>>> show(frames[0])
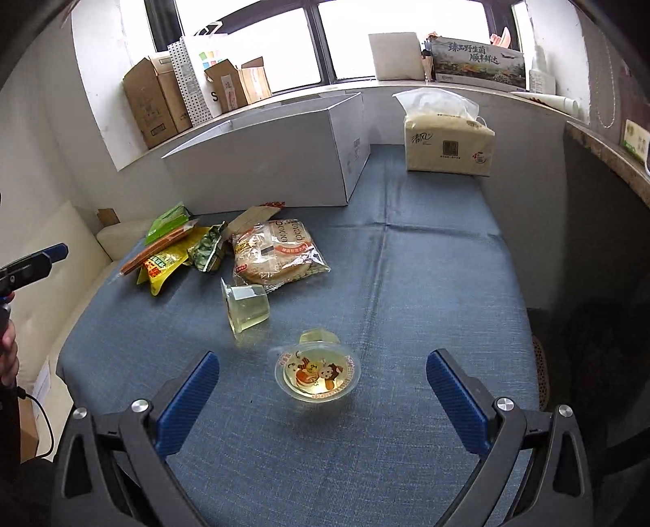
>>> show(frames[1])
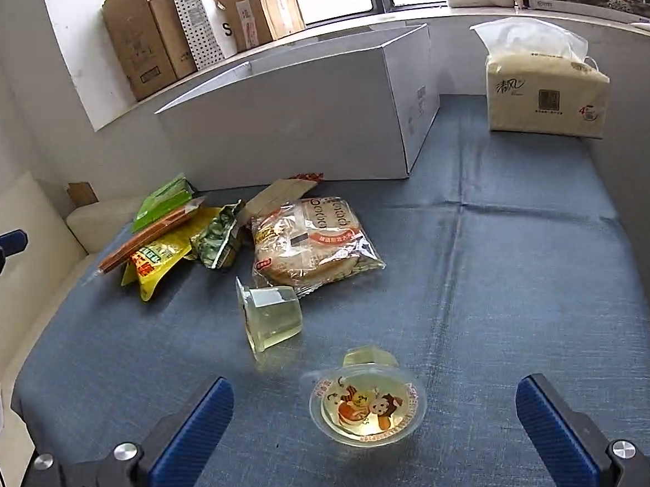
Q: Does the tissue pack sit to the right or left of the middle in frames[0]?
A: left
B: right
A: B
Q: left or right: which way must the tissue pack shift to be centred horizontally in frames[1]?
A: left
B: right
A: A
